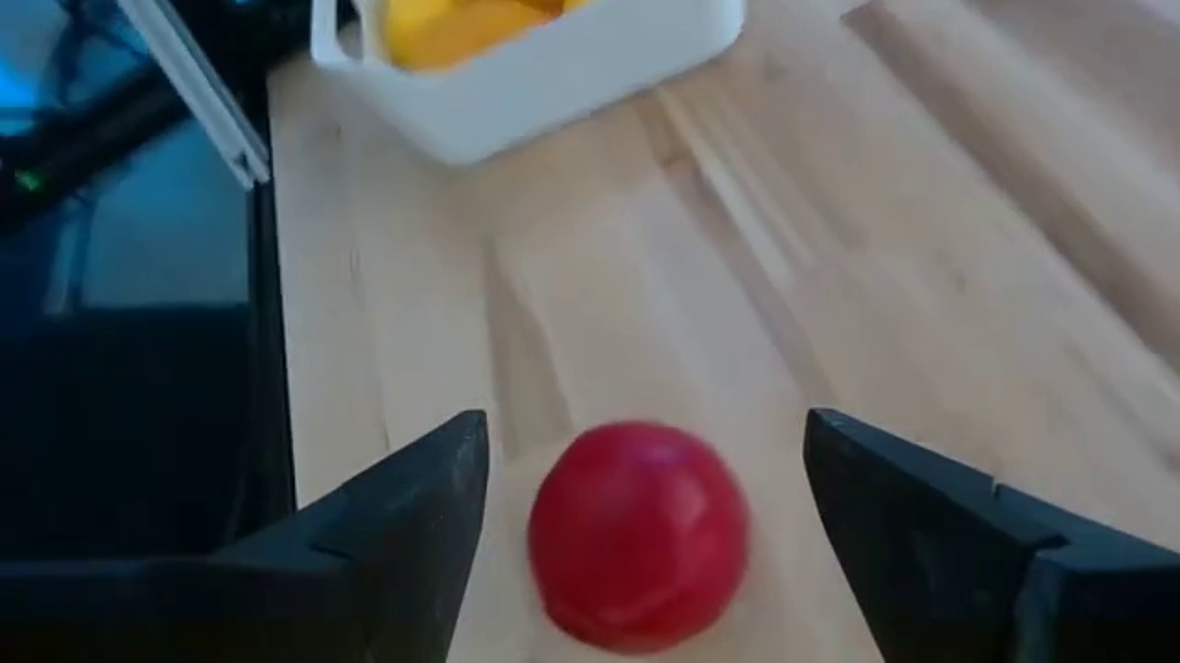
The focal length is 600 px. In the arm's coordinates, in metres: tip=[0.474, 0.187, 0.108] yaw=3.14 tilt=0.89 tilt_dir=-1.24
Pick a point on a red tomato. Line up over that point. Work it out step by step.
Red tomato: pixel (640, 516)
Going straight down, the gripper lands at: (730, 504)
Gap right in the picture ≈ -0.020 m
Gap up in the picture ≈ -0.004 m
Picture right, in the arm's axes = (cos(yaw), sin(yaw)) = (cos(3.14), sin(3.14)) = (-1.000, 0.002)
Picture up, in the arm's axes = (-sin(yaw), cos(yaw)) = (-0.002, -1.000)
Move = gap right × picture right + gap up × picture up = -0.020 × (-1.000, 0.002) + (-0.004) × (-0.002, -1.000) = (0.020, 0.004) m
Goal = tip + move = (0.474, 0.187) + (0.020, 0.004) = (0.494, 0.191) m
Distance to move = √(0.020² + 0.004²) = 0.02040 m
Lined up to begin with (within 0.02 m)? 0.02040 ≥ 0.02, so no
